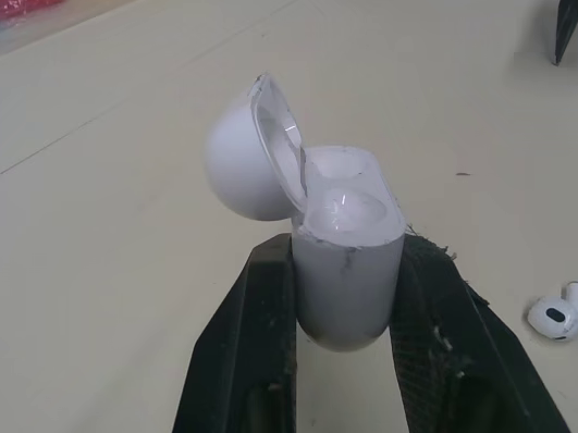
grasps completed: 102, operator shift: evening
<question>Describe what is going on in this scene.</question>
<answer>Two black gripper fingers hold a white earbud case with its lid open above a pale surface. A white earbud lies near the right edge, and something red and clear-looking is partly visible in the top left corner.</answer>
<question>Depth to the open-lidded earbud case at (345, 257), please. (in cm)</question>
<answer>7.0</answer>
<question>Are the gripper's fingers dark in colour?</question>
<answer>Yes, they're black.</answer>
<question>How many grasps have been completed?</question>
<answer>102 grasps</answer>
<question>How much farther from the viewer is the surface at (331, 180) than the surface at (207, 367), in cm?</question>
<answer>2.1</answer>
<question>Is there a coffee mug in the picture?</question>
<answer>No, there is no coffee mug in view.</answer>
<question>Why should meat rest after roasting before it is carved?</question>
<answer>Resting helps the meat hold on to its juices when it is cut.</answer>
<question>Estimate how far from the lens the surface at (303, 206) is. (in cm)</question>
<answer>7.8</answer>
